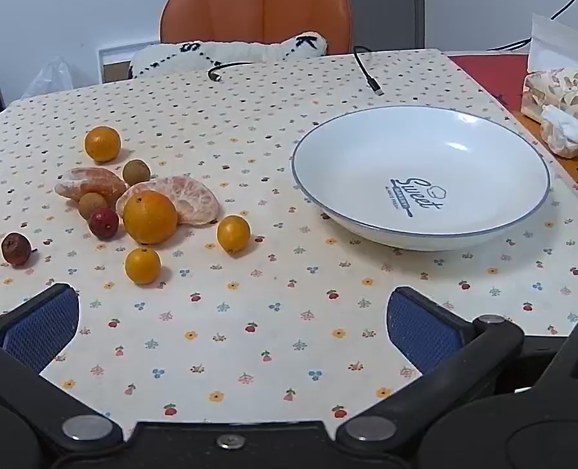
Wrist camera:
### depth from camera for the point at [277, 288]
Use millimeters. Just the number.
316

### depth from camera for the point at [547, 248]
Use millimeters. Just the number.
324

### depth from camera for the point at [16, 212]
Use millimeters. Just the number.
406

### depth from camera for the point at [389, 358]
Use millimeters. Just the number.
264

### depth from camera for the point at [191, 232]
Use millimeters. Just the number.
371

### depth from camera for the point at [174, 22]
Use millimeters. Just the number.
1053

### In this picture, how far from the camera is the point at [532, 97] in millimeters? Just the number.
487

### Distance, the point at [191, 232] to the point at [174, 22] in millimeters? Just the number.
868

